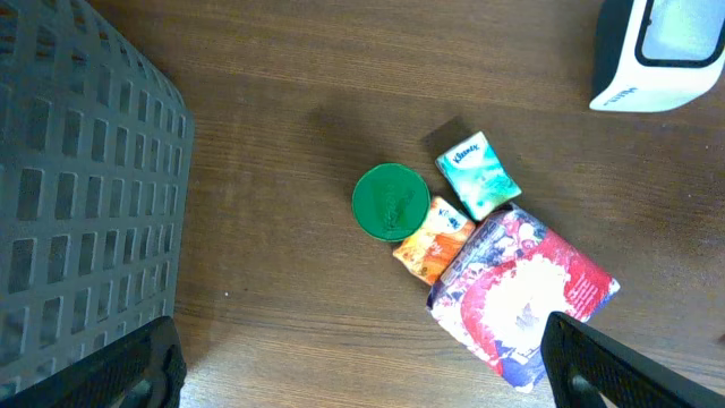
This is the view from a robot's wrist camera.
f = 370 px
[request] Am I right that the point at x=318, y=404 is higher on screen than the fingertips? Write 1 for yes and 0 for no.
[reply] 0
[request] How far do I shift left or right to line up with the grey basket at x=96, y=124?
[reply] left 17.6 centimeters
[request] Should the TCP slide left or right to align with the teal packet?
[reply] right
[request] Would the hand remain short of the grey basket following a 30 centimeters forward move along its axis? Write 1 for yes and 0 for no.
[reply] 0
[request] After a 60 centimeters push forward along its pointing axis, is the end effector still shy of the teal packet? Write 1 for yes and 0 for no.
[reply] 0
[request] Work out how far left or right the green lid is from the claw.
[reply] right 2.3 centimeters
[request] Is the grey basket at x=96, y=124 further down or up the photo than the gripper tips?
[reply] up
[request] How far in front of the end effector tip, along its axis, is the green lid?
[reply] 21.0 centimeters
